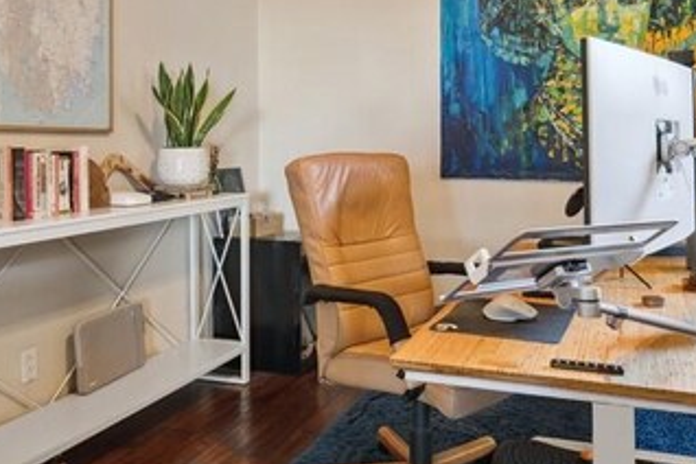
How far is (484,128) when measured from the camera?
3220 millimetres

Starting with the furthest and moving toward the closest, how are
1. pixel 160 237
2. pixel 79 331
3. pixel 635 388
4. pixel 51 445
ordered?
pixel 160 237
pixel 79 331
pixel 51 445
pixel 635 388

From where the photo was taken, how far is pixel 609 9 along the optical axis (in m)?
2.91

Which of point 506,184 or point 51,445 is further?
point 506,184

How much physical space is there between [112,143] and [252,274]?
917 millimetres

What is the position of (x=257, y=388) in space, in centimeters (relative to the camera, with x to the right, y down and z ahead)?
(-40, 69, 320)

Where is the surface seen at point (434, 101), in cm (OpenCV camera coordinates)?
(45, -68, 333)

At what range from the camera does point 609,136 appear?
3.56 feet

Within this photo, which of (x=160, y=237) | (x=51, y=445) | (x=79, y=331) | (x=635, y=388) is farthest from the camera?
(x=160, y=237)

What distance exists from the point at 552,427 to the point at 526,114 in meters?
1.41

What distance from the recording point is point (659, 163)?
1.24 m

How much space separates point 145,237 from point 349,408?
116 centimetres

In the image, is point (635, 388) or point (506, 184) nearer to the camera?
point (635, 388)

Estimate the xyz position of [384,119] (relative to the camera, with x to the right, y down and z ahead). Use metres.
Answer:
(0.20, -0.61, 3.47)

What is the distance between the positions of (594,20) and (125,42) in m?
2.12

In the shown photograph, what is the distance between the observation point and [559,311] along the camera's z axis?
63.5 inches

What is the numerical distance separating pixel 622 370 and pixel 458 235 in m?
2.23

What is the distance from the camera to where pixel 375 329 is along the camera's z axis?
2.23m

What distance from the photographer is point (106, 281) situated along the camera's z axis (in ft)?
9.41

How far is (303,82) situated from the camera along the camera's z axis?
362 centimetres

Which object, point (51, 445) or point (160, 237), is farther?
point (160, 237)

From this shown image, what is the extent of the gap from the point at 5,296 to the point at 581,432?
2.15m

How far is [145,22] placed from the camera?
2944mm
